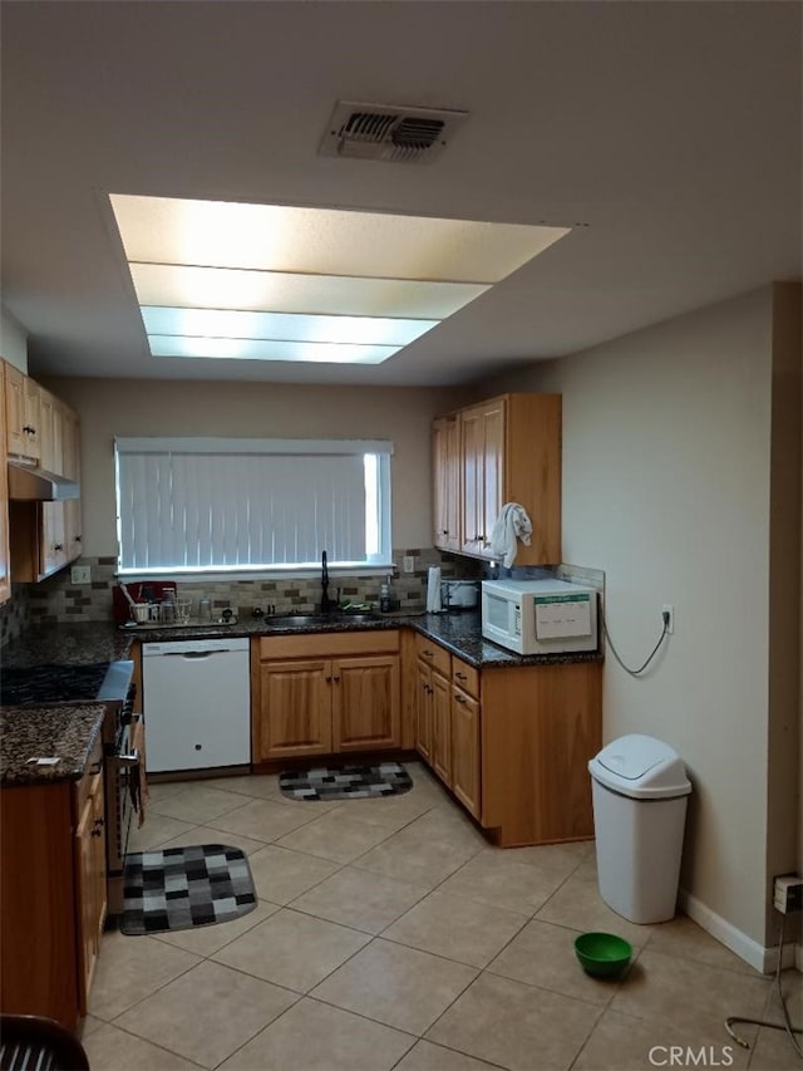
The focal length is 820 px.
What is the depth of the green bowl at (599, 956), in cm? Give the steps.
Edges: (574, 952), (632, 952)
Actual size ≈ 20.0 cm
Apparent size = 632 − 574 = 58 px
Depth = focal length × actual size ÷ apparent size = 820 × 20.0 ÷ 58 = 282.8 cm
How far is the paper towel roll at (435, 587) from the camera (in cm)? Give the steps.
Edges: (433, 565), (433, 614)
Actual size ≈ 30.9 cm
Apparent size = 614 − 565 = 49 px
Depth = focal length × actual size ÷ apparent size = 820 × 30.9 ÷ 49 = 517.1 cm
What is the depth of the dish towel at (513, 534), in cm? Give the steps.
Edges: (524, 508), (503, 567)
Actual size ≈ 32.3 cm
Apparent size = √((524 − 503)² + (567 − 508)²) = 63 px
Depth = focal length × actual size ÷ apparent size = 820 × 32.3 ÷ 63 = 420.4 cm
